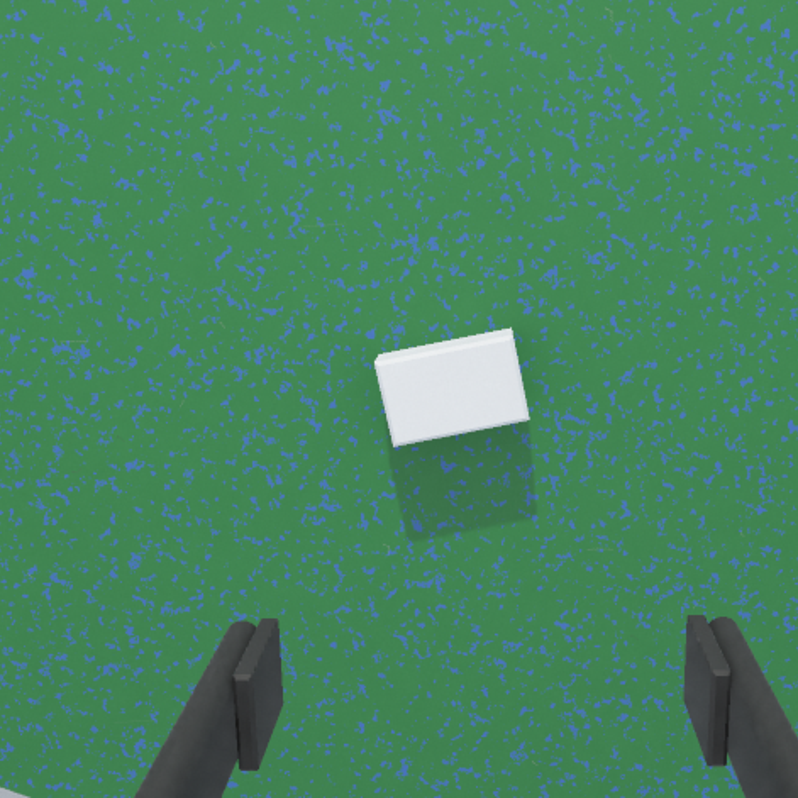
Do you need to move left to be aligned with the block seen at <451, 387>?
Yes

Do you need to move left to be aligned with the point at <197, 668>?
Yes

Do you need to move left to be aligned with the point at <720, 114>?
No

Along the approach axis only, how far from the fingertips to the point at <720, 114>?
Roughly 24.2 cm.

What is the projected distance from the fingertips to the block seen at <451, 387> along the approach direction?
I'd say 22.1 cm.

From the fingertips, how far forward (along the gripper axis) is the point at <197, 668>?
Still 23.7 cm.

